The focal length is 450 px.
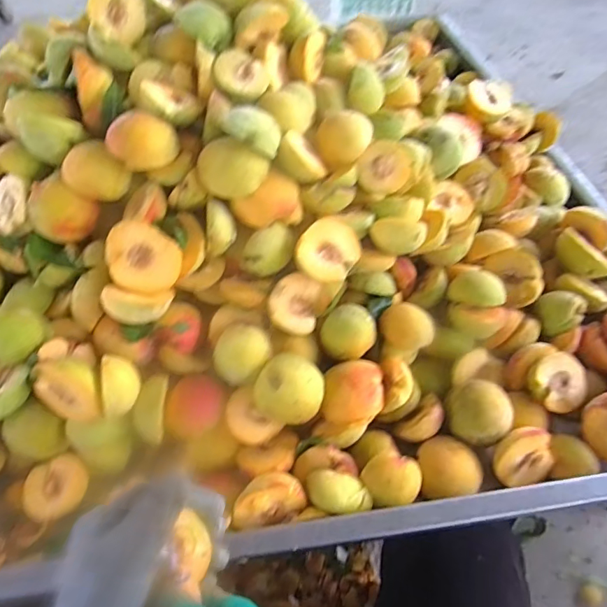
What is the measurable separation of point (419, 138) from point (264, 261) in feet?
0.850

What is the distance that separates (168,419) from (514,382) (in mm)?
379

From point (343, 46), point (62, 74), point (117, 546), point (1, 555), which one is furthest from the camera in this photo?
point (343, 46)

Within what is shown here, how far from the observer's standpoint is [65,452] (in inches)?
18.69

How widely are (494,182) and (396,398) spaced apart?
0.311 m

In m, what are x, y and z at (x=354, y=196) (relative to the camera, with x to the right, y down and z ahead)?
(0.056, -0.119, 0.505)

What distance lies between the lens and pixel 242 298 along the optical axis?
47.9 centimetres

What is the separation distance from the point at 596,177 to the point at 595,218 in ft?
3.294

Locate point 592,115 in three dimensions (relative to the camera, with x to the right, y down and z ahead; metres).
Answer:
(1.008, -0.654, 1.584)

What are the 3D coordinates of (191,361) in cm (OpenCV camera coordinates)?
(-12.2, 6.4, 49.5)

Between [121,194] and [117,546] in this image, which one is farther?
[121,194]

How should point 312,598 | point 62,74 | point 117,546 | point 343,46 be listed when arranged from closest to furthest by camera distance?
point 117,546
point 62,74
point 343,46
point 312,598

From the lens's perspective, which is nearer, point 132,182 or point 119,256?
point 119,256

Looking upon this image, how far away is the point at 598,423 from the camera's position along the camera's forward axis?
1.498 ft

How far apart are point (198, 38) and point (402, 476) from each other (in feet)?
1.613

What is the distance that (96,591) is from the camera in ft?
0.897

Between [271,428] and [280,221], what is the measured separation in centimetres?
21.5

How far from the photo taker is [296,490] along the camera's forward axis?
1.369ft

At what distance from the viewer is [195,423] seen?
48.2 centimetres

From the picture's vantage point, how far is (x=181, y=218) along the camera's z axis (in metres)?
0.468

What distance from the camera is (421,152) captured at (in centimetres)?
51.6

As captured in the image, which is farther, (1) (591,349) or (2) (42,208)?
(1) (591,349)

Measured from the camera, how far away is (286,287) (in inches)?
18.72
